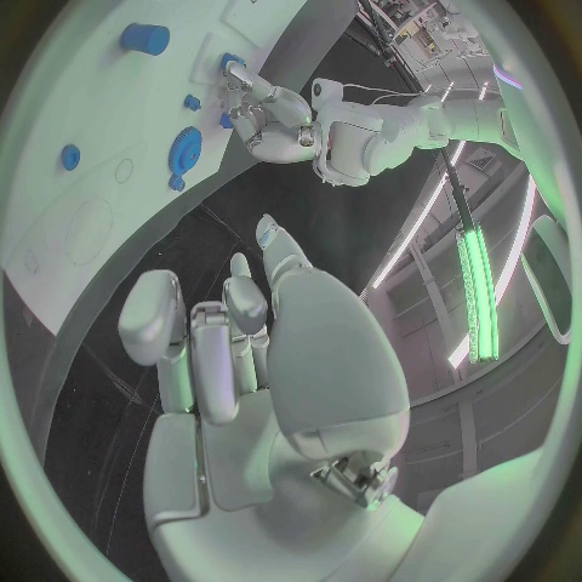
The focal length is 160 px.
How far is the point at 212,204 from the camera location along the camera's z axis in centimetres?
79.8

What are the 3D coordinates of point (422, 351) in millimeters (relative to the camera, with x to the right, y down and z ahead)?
(2300, 810, 2103)

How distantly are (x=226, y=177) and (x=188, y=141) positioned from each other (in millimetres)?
282

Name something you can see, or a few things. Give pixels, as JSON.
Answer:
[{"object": "board", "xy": [98, 205]}]

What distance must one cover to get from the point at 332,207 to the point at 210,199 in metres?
0.751

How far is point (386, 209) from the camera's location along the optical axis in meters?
1.029

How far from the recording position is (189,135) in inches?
6.22

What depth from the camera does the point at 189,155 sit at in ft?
0.576

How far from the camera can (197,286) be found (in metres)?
0.710

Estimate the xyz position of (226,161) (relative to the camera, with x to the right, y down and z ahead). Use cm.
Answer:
(-15.1, -26.3, 35.1)

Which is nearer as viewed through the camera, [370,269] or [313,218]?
[313,218]

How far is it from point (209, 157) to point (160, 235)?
156mm

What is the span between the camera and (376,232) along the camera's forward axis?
110.5 cm

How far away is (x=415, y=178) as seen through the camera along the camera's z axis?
36.89 inches

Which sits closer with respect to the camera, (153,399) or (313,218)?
(153,399)

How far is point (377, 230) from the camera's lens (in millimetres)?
1102

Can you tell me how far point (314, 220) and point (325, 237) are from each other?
132 millimetres
